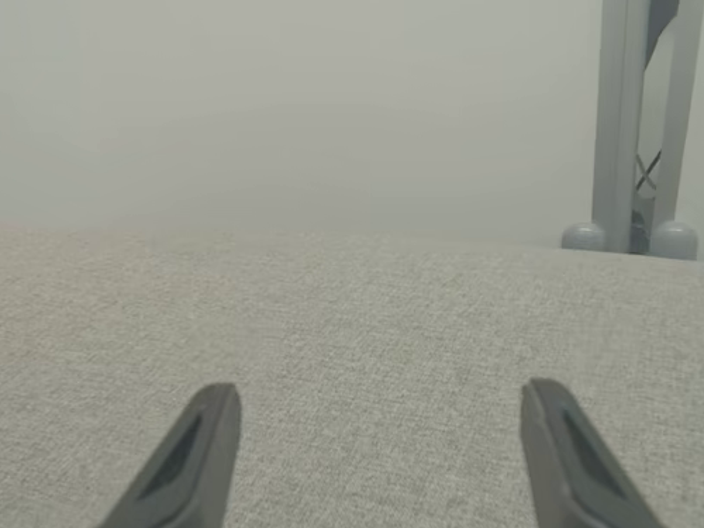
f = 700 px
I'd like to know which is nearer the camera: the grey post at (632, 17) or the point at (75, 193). The grey post at (632, 17)
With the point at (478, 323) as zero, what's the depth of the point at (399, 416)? -47 millimeters
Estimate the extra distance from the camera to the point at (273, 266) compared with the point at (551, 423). 248 millimeters
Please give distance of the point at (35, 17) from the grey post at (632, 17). 580 millimeters
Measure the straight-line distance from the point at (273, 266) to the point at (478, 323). 117 millimeters
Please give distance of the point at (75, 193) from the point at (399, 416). 716 millimeters
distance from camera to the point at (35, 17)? 747 millimeters
